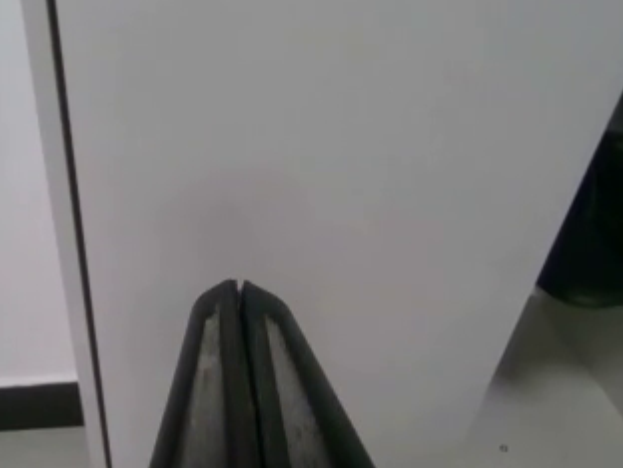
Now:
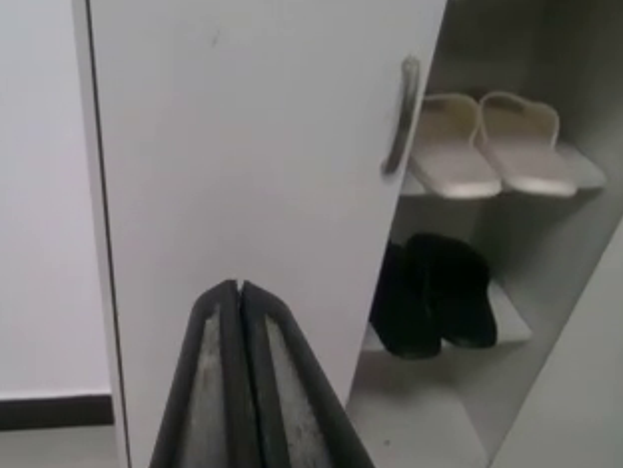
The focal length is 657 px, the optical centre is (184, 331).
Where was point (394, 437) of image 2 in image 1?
[512, 440]
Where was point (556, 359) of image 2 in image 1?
out of view
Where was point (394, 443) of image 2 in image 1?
[514, 449]
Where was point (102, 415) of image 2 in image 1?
[73, 413]
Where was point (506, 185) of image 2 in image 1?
out of view
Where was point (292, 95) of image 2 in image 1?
out of view
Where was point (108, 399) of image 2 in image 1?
[87, 389]
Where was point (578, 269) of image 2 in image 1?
out of view
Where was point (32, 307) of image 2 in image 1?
out of view
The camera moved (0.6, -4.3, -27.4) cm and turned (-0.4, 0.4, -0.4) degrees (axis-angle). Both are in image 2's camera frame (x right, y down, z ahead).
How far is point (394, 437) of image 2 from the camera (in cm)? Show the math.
Same point in image 1: (512, 440)
Lens distortion: small
With the camera's turn undone = (512, 440) rotated by (0.4, -0.4, 0.4) degrees = (505, 437)
Disparity in x = 505 - 394 = 111 px
Pixels from centre = 505 - 184 = 321 px
Depth = (focal length · move right - pixels from centre · move ahead) / disparity = (657 · 0.6 - 321 · (-27.4)) / 111 = (394.2 - (-8795.4)) / 111 = 9189.6 / 111 = 82.8 cm
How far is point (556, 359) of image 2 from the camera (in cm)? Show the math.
Same point in image 1: out of view, so can't triangulate
Estimated depth ≈ 62.2 cm
